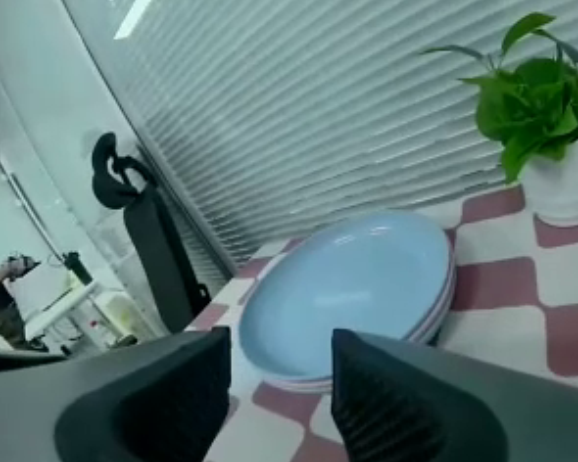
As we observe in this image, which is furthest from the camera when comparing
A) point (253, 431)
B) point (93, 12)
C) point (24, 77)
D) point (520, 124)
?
point (24, 77)

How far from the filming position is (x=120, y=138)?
771mm

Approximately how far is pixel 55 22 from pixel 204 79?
663 millimetres

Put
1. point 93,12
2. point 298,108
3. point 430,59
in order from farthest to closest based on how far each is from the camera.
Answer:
1. point 93,12
2. point 298,108
3. point 430,59

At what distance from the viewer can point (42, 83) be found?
879 millimetres

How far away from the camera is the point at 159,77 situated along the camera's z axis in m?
0.59

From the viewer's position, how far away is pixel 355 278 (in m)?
0.38

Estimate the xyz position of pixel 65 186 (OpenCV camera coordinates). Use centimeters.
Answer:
(-114.6, -19.2, 128.1)

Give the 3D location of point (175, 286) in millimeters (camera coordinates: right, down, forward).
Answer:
(-263, 135, 666)

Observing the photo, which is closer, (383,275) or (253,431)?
(253,431)

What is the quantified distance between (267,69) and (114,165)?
1.649 ft

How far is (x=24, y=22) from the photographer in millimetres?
728

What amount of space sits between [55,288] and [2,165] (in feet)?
6.78

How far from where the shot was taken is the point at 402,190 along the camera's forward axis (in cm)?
48.4

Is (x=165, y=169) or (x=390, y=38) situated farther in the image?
(x=165, y=169)

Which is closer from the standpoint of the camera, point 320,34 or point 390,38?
point 390,38

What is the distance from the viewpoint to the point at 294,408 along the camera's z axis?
0.885ft

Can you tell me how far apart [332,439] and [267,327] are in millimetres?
167

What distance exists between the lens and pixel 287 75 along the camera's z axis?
0.46m

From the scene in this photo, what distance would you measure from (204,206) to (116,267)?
58.3 centimetres

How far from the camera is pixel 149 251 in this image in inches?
29.97

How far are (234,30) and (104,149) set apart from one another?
423mm

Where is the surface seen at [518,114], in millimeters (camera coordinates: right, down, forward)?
(226, -105, 232)
